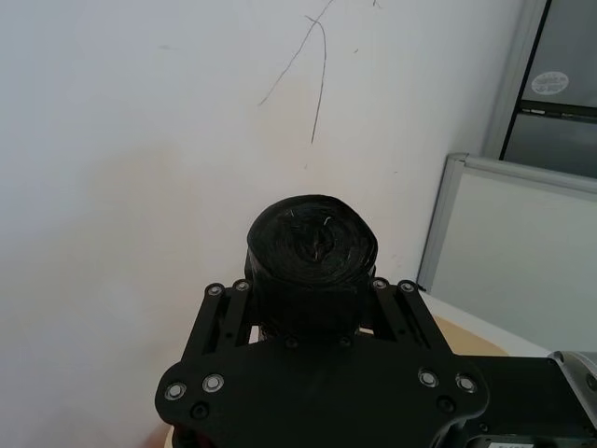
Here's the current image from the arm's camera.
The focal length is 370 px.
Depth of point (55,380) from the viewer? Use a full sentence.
The distance between the lens and point (55,380) is 10.1 inches.
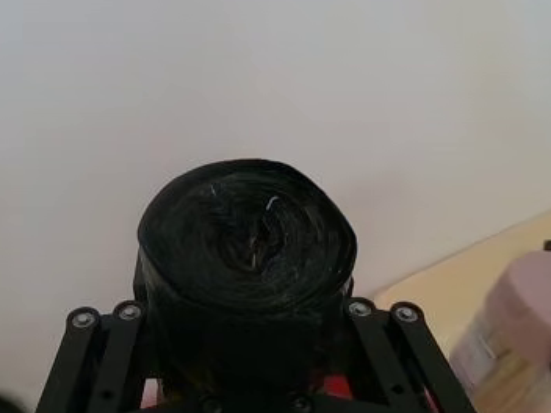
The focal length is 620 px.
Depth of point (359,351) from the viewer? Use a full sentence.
The distance between the lens and point (359,351) is 5.9 inches.
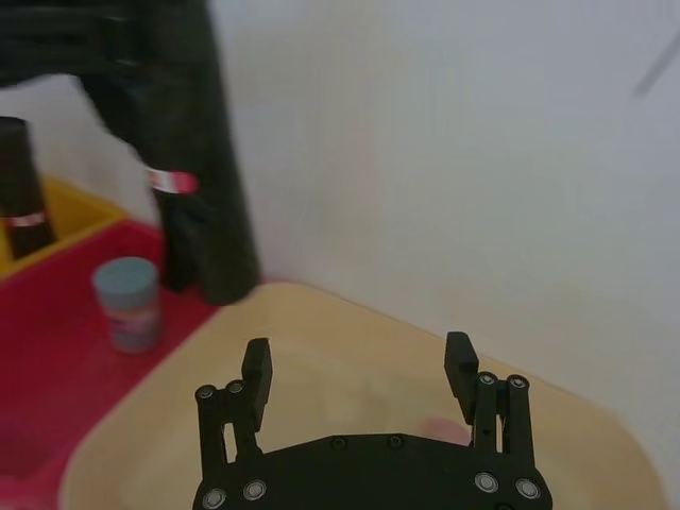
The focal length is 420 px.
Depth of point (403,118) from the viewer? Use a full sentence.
The distance between the lens and point (403,118) is 11.4 inches.
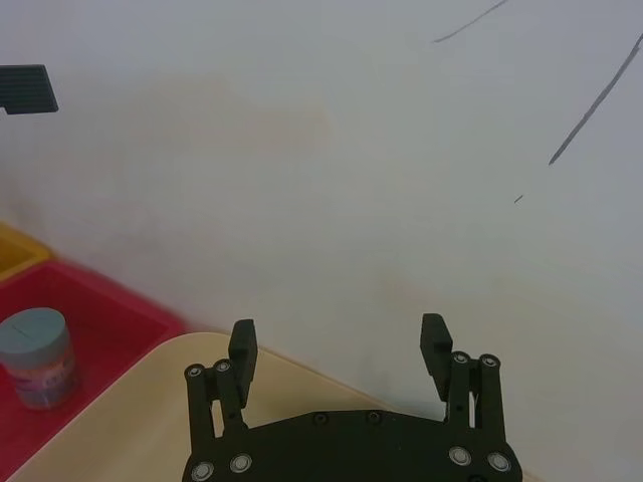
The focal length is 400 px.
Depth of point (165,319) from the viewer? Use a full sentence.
The distance between the lens and point (165,319) is 14.6 inches.
